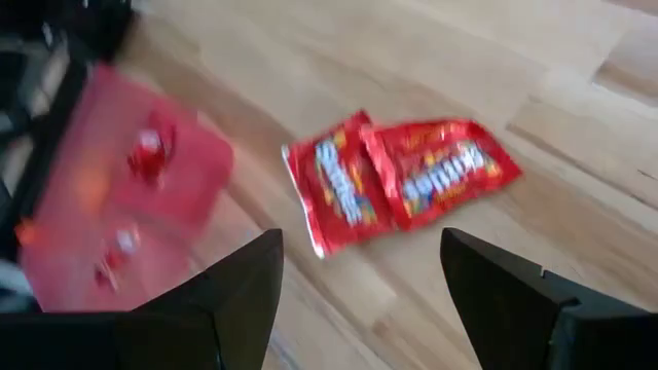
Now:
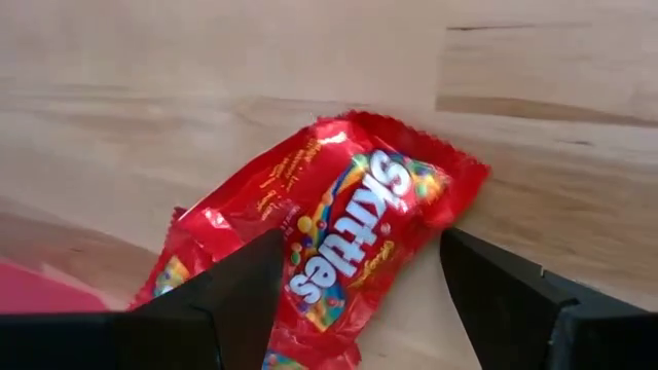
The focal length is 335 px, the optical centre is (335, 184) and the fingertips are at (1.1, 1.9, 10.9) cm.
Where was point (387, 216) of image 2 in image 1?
[468, 174]
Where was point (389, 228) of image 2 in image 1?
[467, 180]
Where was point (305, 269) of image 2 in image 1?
[416, 181]
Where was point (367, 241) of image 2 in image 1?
[455, 181]
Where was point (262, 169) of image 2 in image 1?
[417, 128]
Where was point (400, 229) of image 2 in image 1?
[471, 183]
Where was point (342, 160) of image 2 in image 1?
[457, 140]
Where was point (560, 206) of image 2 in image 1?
[540, 196]
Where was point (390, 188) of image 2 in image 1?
[474, 162]
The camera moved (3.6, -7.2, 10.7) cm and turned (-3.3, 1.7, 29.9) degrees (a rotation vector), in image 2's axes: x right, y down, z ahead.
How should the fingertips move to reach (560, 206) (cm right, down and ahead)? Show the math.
In image 1: (540, 196)
Lens distortion: small
Without the rotation = (540, 196) rotated by (3.3, -1.7, -29.9) degrees = (503, 77)
Disparity in y = 77 − 206 = -129 px
Pixels from centre = 77 − 184 = -107 px
Depth = (focal length × move down − pixels from centre × move ahead) / disparity = (335 × (-7.2) − (-107) × 10.7) / (-129) = (-2412 − (-1144.9)) / (-129) = -1267.1 / (-129) = 9.8 cm
Right of the camera = (x − centre x) × depth / focal length = (560 − 335) × 9.8 / 335 = 6.6 cm
Down from the camera = (y − centre y) × depth / focal length = (206 − 184) × 9.8 / 335 = 0.6 cm
From the fingertips = (right, down, depth) − fingertips = (6.6, 0.6, 9.8) − (1.1, 1.9, 10.9) = (5.5, -1.3, -1.1) cm
Is that point where the fingertips would close? no
